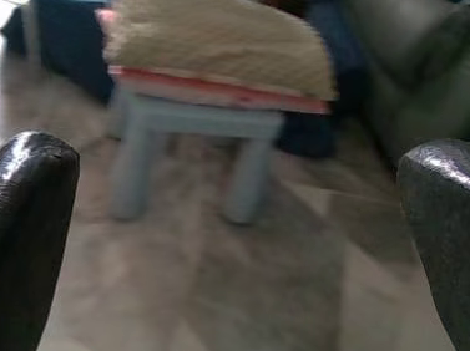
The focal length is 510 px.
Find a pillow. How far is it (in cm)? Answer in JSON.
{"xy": [220, 39], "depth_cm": 89.3}
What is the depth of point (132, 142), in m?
0.940
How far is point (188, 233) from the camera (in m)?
1.047
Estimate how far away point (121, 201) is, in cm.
100.5
